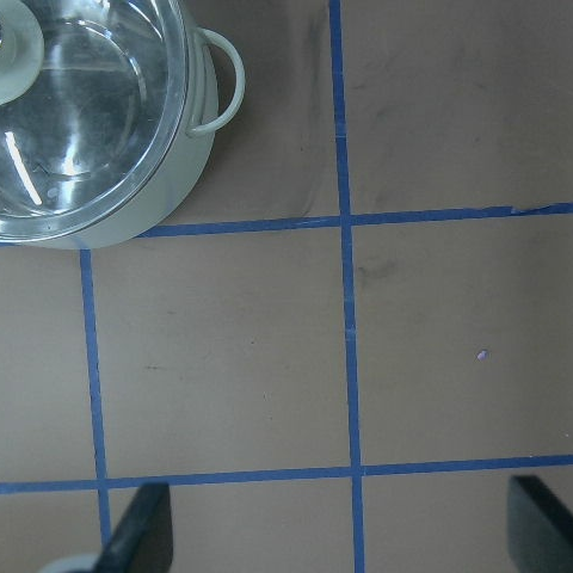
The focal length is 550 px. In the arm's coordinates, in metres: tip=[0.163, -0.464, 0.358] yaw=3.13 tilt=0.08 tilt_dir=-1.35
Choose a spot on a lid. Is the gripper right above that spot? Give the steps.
Lid: at (48, 104)
Where the gripper would land: (315, 340)
Offset right in the image ≈ -0.211 m
Offset up in the image ≈ 0.201 m
Image right, in the arm's axes = (cos(yaw), sin(yaw)) = (cos(3.13), sin(3.13)) = (-1.000, 0.012)
Image up, in the arm's axes = (-sin(yaw), cos(yaw)) = (-0.012, -1.000)
Move = offset right × image right + offset up × image up = -0.211 × (-1.000, 0.012) + 0.201 × (-0.012, -1.000) = (0.209, -0.204) m
New position = tip + move = (0.163, -0.464) + (0.209, -0.204) = (0.372, -0.668) m
Distance to move = √(0.209² + (-0.204)²) = 0.292 m
Lined up (within 0.02 m)? 0.292 ≥ 0.02, so no
